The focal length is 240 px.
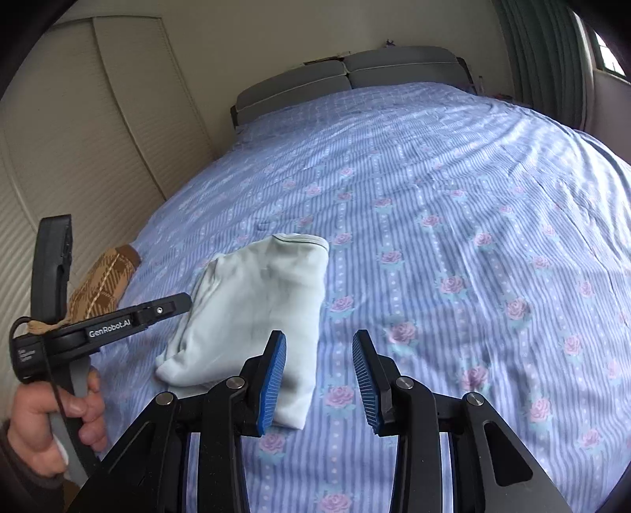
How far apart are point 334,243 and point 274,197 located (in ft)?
0.604

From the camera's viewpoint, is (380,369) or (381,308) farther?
(381,308)

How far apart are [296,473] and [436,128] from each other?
67.7 cm

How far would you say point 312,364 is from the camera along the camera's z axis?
17.9cm

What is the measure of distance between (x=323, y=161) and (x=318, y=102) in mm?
1060

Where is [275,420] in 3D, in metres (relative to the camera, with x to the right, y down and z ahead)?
(-0.033, 0.114, 0.158)

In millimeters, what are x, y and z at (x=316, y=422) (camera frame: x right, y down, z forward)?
(-2, 112, 156)

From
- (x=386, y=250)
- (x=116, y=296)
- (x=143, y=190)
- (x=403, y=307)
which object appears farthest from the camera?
(x=143, y=190)

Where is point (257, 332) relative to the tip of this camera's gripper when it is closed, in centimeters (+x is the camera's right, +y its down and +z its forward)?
(-5.2, 1.4, 6.2)

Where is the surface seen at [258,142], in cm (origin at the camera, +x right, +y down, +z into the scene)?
(-31.0, -66.5, 109.9)

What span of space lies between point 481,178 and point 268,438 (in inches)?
15.73

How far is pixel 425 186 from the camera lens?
292 mm

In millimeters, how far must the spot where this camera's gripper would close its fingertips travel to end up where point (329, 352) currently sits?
69

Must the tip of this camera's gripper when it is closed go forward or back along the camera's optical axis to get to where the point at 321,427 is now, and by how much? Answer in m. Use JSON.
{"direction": "forward", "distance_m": 0.023}

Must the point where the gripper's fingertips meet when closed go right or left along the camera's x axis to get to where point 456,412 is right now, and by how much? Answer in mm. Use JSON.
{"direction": "right", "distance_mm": 46}

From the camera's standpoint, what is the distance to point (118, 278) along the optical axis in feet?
1.281

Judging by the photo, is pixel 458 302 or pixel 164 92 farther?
pixel 164 92

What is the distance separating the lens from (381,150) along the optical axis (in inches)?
16.15

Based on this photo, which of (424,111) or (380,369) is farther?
(424,111)

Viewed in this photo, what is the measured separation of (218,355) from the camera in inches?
7.43

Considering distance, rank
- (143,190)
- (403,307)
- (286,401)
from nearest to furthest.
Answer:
(286,401)
(403,307)
(143,190)

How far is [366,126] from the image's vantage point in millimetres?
609

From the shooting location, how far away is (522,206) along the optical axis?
219 millimetres

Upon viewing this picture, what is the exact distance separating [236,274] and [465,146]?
0.449 metres

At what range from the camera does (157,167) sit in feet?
4.368

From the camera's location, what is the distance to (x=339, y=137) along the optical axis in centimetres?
57.1

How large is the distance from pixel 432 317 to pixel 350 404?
94 mm
